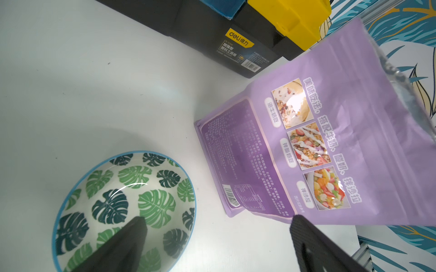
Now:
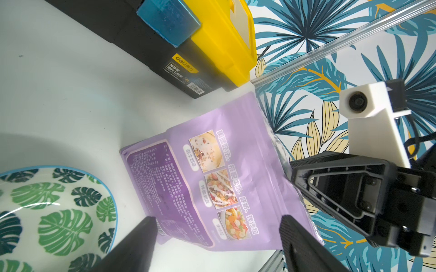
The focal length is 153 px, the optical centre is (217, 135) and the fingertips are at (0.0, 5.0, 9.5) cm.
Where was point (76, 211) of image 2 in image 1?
[162, 191]
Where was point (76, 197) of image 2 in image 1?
[160, 179]
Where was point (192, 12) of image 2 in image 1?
out of view
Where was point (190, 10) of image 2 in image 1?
out of view
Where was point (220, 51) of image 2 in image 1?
[282, 7]
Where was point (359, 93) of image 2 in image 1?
out of view
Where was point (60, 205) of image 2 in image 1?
[150, 186]
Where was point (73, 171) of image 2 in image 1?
[157, 155]
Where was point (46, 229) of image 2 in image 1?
[143, 205]
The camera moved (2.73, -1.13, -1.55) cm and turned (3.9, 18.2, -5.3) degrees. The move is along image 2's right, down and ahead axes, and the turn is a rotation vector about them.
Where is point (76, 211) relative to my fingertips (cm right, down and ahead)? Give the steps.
Match in image 1: (162, 191)
Lens distortion: small, but non-square pixels can throw off triangulation
Estimated depth ≈ 18.0 cm
Right of the camera ≈ -16.8 cm
Down from the camera ≈ 8.5 cm
From the fingertips = (right, down, depth) - fingertips = (-16.8, 8.5, 18.0) - (0.0, 5.0, 9.5) = (-16.8, 3.5, 8.5) cm
Would closing now pinch that exact spot? no
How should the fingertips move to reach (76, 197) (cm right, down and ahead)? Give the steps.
Match in image 1: (160, 179)
Lens distortion: small, but non-square pixels can throw off triangulation
Estimated depth ≈ 17.8 cm
Right of the camera ≈ -16.6 cm
Down from the camera ≈ 6.9 cm
From the fingertips = (right, down, depth) - fingertips = (-16.6, 6.9, 17.8) - (0.0, 5.0, 9.5) = (-16.6, 1.9, 8.3) cm
Would closing now pinch that exact spot? no
